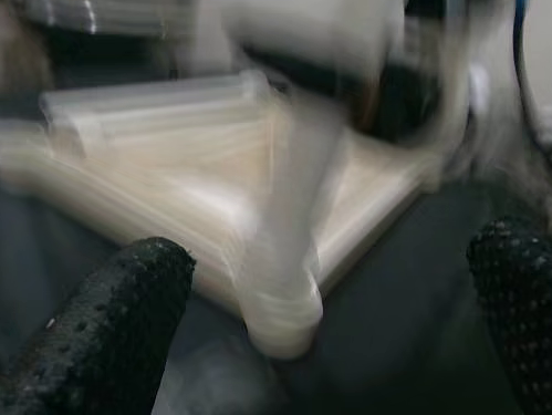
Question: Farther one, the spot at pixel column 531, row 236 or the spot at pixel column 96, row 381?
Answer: The spot at pixel column 531, row 236.

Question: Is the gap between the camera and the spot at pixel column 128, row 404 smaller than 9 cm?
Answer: Yep.

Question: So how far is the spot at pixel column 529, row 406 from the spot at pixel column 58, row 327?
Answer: 7.9 cm.

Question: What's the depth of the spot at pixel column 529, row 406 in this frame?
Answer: 7.6 cm.

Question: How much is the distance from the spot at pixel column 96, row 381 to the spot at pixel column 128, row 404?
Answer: 1.0 cm.

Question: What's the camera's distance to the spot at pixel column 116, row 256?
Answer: 8.6 cm.

